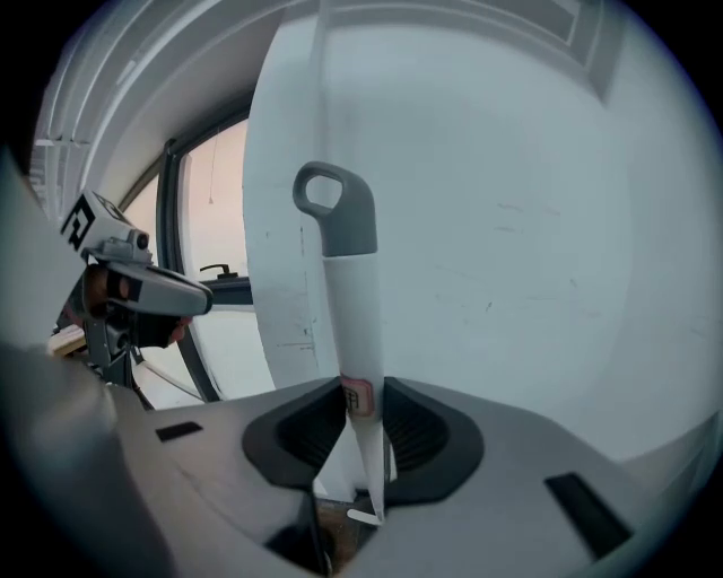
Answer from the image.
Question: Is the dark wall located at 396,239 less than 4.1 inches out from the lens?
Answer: Not in frame

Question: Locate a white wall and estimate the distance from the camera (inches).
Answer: 508,226, 9.1 inches

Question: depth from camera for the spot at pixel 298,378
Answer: ~11.5 inches

